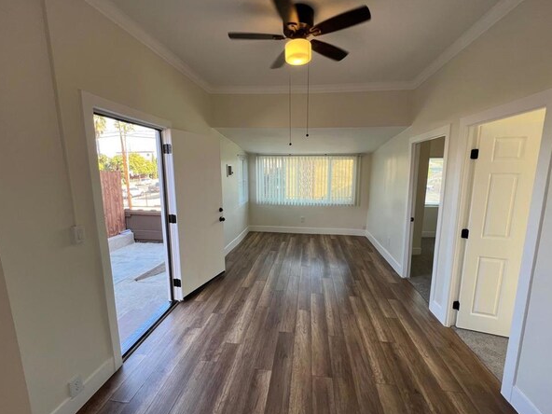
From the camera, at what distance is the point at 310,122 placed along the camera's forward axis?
3.36 meters

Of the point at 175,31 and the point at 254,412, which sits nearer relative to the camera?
the point at 254,412

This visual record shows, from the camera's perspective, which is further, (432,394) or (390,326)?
(390,326)

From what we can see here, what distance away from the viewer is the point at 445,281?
2.39 m

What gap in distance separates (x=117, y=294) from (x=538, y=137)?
4.61 m

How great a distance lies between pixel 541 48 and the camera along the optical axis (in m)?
1.40

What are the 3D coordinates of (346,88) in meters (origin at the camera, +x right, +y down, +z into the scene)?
(0.96, -1.60, 3.21)

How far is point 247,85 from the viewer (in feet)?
10.8

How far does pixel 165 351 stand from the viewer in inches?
82.0

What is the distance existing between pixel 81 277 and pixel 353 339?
225cm

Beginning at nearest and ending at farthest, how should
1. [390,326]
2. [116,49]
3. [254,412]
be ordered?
[254,412]
[116,49]
[390,326]

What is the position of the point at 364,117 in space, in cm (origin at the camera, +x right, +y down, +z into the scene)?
(122, -122, 326)

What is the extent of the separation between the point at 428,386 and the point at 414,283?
1.82 meters

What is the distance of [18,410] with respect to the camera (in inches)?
32.9

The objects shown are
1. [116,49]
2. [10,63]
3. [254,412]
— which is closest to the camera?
[10,63]

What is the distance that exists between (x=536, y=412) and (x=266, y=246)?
4.07 m

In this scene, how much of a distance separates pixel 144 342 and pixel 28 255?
1356 millimetres

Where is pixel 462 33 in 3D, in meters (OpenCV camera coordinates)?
(1.58, -1.48, 2.01)

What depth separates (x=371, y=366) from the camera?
6.18 ft

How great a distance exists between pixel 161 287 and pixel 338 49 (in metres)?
3.38

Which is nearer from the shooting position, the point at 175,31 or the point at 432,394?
the point at 432,394

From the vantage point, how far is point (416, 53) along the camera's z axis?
2.36 metres

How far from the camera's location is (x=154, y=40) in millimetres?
2182
